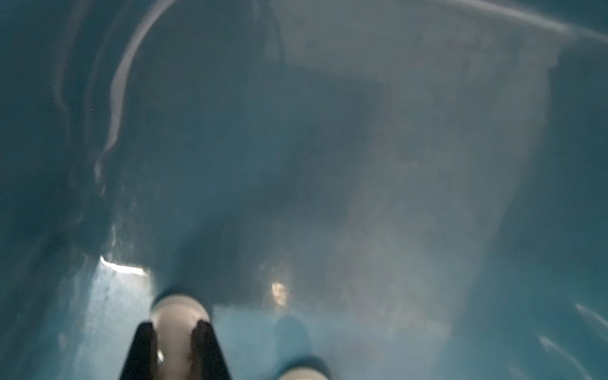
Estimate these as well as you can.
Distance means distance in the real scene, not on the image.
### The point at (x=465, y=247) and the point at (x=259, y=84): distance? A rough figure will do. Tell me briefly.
Just about 6 centimeters.

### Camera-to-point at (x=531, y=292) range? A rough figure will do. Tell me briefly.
Its depth is about 12 centimeters.

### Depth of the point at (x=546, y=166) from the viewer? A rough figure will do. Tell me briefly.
Looks like 11 centimeters.

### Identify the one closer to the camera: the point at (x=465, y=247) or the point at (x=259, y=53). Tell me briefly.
The point at (x=259, y=53).

